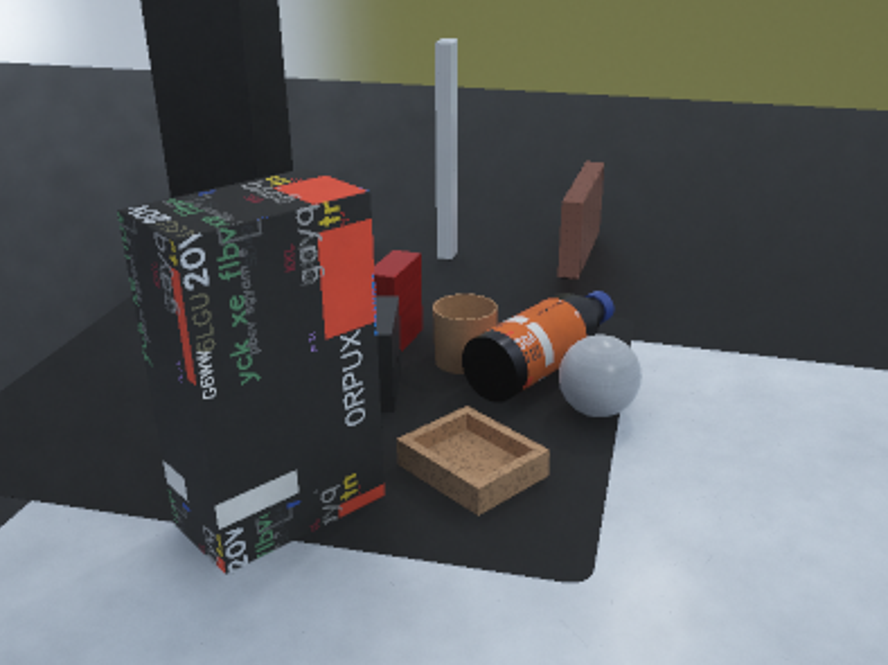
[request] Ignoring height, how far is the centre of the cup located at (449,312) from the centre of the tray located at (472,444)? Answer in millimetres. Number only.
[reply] 179
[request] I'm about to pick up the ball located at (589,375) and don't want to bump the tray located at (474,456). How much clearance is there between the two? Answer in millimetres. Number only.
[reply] 67
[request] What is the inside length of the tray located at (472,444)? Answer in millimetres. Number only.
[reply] 72
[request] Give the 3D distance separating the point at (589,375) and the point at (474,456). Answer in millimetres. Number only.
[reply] 112
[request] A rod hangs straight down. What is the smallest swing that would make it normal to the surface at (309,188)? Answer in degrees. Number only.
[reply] 0
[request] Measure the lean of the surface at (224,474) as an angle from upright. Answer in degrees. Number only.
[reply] 0
